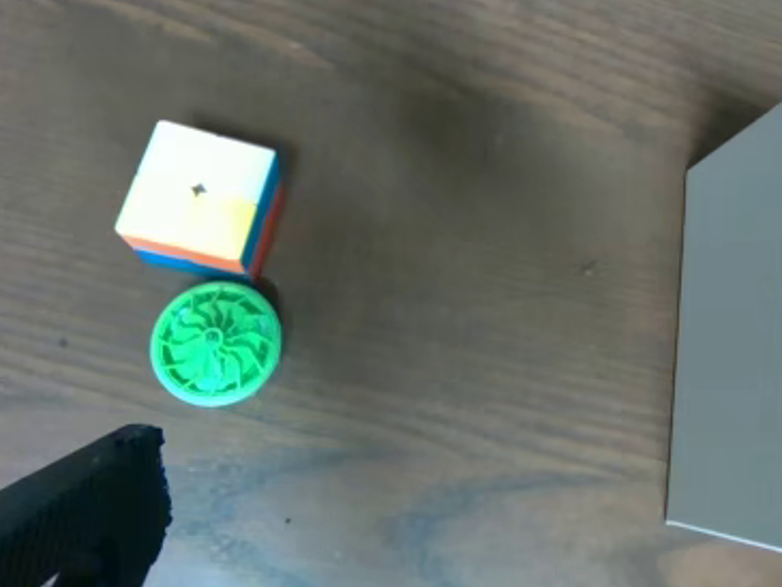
<question>If the photo is revealed on screen with an upward wipe, which of the small colour cube at pixel column 196, row 219 or the green disc shows up first?
[A] the green disc
[B] the small colour cube</question>
<answer>A</answer>
<question>To spot the green disc near the end of an edge-to-edge sweep of the photo, should the sweep begin at the right or left edge?
[A] left
[B] right</question>
<answer>B</answer>
<question>Which direction, right or left, would the small colour cube at pixel column 196, row 219 travel in this view if relocated farther from the gripper on the same side?
[A] left
[B] right</question>
<answer>A</answer>
